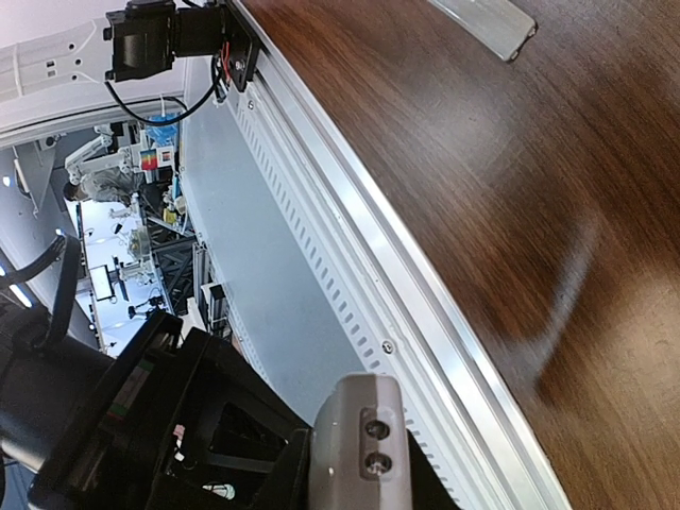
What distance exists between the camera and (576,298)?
13.4cm

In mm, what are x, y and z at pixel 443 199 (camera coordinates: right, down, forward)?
(53, -28, 186)

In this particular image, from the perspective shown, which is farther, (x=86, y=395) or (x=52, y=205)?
(x=52, y=205)

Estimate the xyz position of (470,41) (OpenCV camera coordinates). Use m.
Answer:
(0.059, -0.099, 0.143)

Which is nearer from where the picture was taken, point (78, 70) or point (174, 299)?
point (78, 70)

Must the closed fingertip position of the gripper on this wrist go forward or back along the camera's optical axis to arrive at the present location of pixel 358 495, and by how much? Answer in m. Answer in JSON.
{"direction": "back", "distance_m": 0.034}

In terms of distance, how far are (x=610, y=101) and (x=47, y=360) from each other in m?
0.22

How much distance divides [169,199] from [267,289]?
1587 mm

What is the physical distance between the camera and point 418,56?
0.563 feet

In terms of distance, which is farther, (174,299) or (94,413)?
(174,299)

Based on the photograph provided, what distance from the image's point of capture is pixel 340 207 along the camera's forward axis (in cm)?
27.1

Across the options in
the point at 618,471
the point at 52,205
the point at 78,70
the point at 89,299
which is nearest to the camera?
the point at 618,471

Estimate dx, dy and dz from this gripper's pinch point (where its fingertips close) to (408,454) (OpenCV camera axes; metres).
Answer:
(0.012, -0.013, -0.026)

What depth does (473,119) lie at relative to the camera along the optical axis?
15.7 centimetres

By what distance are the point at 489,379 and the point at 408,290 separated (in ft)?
0.25

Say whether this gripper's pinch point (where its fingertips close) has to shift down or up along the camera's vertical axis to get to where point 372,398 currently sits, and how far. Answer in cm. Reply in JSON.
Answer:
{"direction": "up", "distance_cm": 2.2}

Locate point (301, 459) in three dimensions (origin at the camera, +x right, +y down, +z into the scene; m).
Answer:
(-0.010, 0.047, 0.073)

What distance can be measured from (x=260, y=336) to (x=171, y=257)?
3142 millimetres

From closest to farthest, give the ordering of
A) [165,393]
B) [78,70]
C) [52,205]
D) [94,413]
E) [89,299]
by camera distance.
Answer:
[94,413]
[165,393]
[78,70]
[89,299]
[52,205]

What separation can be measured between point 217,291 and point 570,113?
0.68 metres

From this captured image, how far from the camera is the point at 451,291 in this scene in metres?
0.20

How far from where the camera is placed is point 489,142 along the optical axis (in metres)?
0.15

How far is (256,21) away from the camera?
31.0 centimetres

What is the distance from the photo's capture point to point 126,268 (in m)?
3.02

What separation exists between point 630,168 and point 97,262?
396.6 centimetres

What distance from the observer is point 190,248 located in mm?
3385

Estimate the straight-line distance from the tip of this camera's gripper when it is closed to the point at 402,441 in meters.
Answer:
0.03
